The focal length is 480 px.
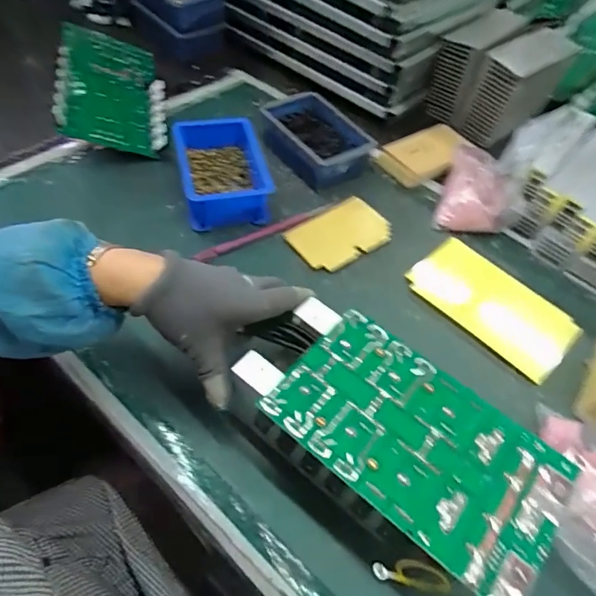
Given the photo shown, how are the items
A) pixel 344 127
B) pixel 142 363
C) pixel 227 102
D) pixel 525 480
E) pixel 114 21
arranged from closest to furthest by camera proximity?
pixel 525 480 < pixel 142 363 < pixel 344 127 < pixel 227 102 < pixel 114 21

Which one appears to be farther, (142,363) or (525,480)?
(142,363)

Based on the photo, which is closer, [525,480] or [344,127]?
[525,480]

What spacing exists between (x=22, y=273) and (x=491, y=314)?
121.8 cm

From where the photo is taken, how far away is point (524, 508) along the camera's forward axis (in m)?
0.33

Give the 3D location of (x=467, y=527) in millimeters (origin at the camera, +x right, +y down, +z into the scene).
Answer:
(112, 153, 319)

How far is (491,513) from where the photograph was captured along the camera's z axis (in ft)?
1.06

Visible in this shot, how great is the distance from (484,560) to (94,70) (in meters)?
0.75

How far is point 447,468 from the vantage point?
343mm

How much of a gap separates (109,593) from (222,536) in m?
0.18

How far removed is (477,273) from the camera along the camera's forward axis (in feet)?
4.27

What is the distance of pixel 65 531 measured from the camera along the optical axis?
50.0 centimetres

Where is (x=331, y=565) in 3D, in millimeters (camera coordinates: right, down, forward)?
(26, 210, 377)

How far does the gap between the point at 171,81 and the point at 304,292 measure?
1.820 feet

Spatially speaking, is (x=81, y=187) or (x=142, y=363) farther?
(x=81, y=187)

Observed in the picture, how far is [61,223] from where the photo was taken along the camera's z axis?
0.37m

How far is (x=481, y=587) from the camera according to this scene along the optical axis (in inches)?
11.77

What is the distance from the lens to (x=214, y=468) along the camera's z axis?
409 mm

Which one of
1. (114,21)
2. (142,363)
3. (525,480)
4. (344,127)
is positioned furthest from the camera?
(114,21)

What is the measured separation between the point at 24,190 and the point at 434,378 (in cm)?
55.3

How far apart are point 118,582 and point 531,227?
620 millimetres

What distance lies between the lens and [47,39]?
83.3cm

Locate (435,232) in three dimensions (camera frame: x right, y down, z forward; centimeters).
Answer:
(17.6, -8.3, 61.2)
